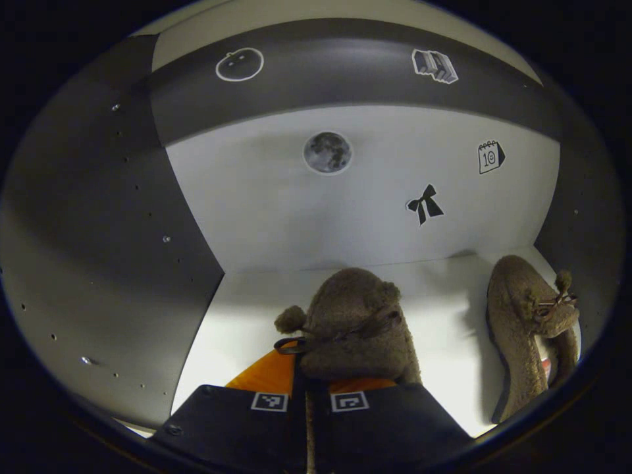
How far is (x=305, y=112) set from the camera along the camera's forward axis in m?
0.136

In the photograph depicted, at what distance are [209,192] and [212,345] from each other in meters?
0.178

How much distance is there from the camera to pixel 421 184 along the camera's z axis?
17.3 centimetres

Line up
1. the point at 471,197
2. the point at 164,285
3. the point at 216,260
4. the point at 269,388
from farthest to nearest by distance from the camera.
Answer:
the point at 216,260 > the point at 471,197 > the point at 164,285 > the point at 269,388

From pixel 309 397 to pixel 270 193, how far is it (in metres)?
0.176

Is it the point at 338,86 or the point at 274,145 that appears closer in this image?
the point at 338,86

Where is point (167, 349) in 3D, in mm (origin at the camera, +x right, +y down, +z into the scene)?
(-135, 117, 130)

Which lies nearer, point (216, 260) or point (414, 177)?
point (414, 177)

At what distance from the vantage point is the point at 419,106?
12.6 cm

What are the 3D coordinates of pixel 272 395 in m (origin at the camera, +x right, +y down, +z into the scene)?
(-0.018, 0.075, 0.062)

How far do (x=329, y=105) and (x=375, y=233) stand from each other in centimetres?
14.5

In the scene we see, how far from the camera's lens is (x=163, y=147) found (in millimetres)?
149

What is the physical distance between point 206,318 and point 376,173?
248 millimetres

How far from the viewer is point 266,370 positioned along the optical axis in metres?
0.090

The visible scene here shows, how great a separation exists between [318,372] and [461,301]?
0.185 m

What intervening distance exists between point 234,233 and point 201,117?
14.0cm

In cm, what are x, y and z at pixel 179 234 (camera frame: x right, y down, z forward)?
(-14.0, -0.3, 18.4)

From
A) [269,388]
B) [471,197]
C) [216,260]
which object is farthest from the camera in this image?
[216,260]

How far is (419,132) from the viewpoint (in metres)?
0.142

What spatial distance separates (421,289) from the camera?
20.8cm

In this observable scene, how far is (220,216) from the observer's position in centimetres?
20.2

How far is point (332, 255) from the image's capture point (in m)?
0.231

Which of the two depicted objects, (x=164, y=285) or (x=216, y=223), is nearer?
(x=164, y=285)
